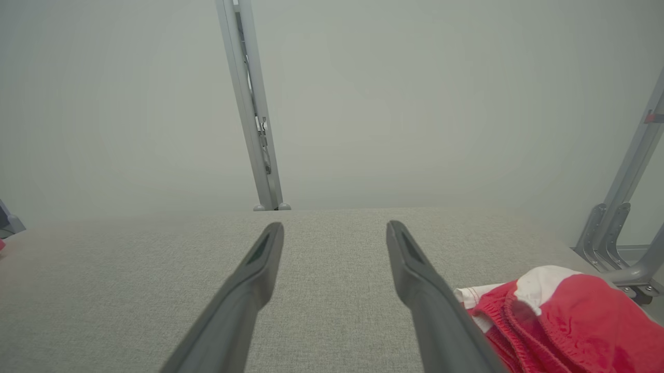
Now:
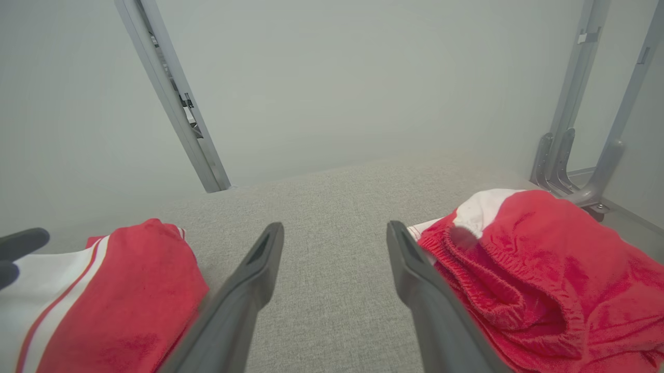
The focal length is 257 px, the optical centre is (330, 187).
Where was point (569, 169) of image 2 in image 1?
[620, 243]
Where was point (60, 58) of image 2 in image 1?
[163, 68]
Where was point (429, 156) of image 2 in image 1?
[481, 213]
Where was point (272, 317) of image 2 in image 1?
[339, 345]
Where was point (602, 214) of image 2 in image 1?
[650, 297]
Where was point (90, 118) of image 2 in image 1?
[174, 122]
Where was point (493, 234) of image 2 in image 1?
[549, 312]
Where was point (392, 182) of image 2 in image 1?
[446, 234]
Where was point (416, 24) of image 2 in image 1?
[482, 83]
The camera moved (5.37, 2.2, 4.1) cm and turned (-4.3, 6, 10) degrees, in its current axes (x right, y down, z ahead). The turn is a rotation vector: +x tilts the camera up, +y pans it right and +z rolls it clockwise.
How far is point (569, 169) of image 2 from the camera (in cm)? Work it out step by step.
In image 1: (620, 243)
Lens distortion: too large to triangulate
Depth ≈ 82.1 cm
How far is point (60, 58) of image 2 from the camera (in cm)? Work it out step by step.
In image 1: (163, 68)
Lens distortion: too large to triangulate
Depth ≈ 53.8 cm
